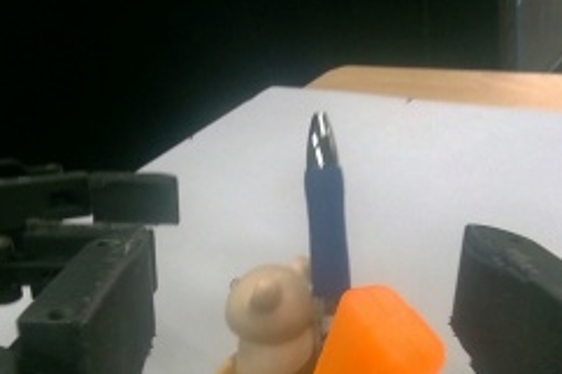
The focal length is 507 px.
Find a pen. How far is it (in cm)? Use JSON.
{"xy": [326, 219], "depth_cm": 14.7}
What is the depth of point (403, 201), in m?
0.338
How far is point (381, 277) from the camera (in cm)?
28.6
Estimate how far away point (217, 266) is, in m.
0.347
